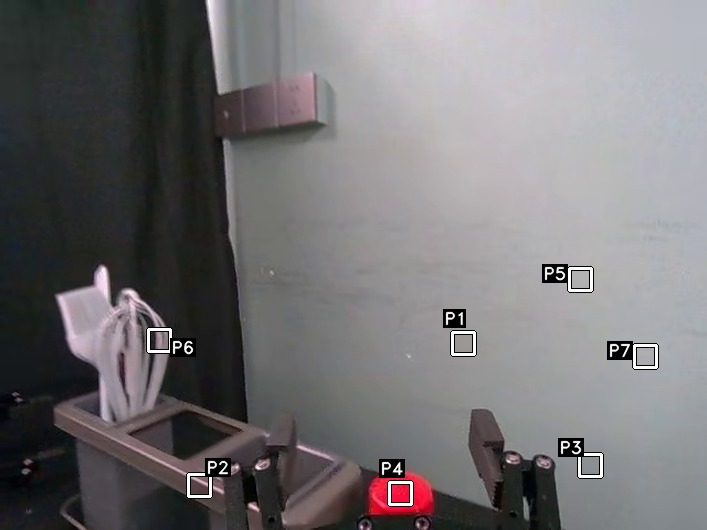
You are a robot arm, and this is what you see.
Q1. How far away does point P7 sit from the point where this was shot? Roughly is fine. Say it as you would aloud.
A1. Sixty-one centimetres.

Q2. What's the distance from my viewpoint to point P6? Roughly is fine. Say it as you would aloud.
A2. Thirty centimetres.

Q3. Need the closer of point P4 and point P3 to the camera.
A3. Point P4.

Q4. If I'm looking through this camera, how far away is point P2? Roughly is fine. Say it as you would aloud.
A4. Twenty-three centimetres.

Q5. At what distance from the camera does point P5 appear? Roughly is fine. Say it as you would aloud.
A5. Sixty-five centimetres.

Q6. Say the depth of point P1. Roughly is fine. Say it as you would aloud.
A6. Seventy-five centimetres.

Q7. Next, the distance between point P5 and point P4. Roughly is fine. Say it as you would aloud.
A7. Fifty-six centimetres.

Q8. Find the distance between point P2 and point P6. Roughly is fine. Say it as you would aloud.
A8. Eleven centimetres.

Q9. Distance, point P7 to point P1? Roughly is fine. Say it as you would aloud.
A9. Twenty-six centimetres.

